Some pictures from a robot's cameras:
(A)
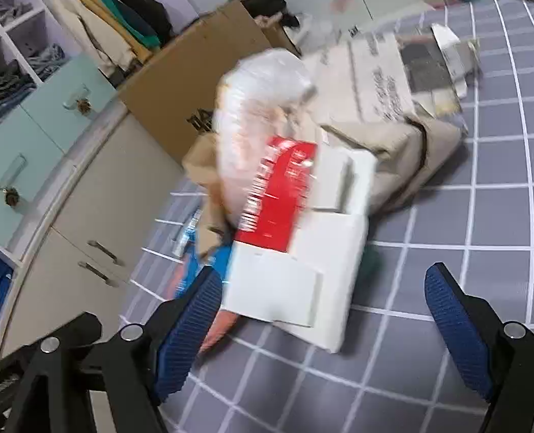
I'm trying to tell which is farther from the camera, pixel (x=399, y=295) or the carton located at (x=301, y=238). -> The carton located at (x=301, y=238)
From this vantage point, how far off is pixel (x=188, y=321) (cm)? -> 9.1 cm
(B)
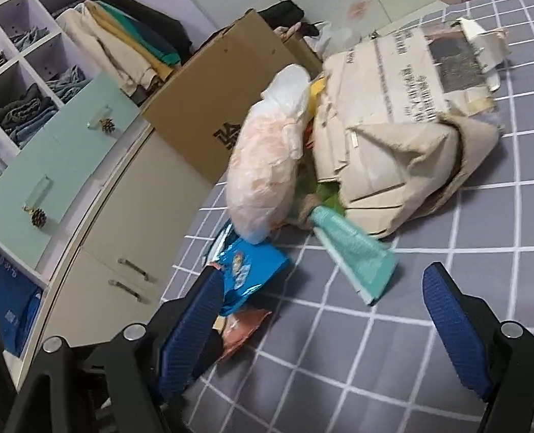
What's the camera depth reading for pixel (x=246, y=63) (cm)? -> 81.1 cm
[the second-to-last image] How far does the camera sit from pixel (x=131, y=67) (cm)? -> 108.4 cm
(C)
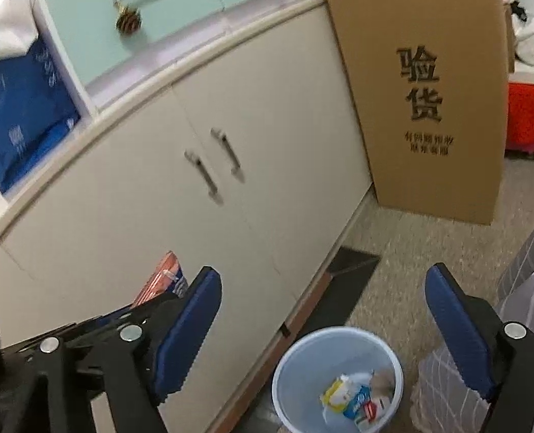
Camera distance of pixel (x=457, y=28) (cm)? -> 52.1 cm
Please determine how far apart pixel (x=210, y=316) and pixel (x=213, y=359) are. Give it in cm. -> 67.0 cm
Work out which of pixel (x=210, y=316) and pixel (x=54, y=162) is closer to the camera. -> Pixel (x=210, y=316)
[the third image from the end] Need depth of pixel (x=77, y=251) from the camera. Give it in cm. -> 74.5 cm
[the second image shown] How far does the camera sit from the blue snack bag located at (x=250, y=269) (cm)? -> 19.8 cm
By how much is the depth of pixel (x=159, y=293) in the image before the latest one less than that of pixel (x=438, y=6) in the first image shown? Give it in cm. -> 21.9 cm
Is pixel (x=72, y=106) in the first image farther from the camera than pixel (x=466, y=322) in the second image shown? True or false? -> True
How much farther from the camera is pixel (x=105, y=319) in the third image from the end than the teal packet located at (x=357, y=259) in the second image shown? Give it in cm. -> 58.9 cm
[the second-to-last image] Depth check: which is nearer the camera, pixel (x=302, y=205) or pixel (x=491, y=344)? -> Pixel (x=491, y=344)
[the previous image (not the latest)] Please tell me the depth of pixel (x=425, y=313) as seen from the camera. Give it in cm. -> 12.6 cm
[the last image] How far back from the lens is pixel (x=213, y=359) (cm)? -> 69.1 cm
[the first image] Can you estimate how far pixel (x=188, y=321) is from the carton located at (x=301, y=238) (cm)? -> 8.9 cm
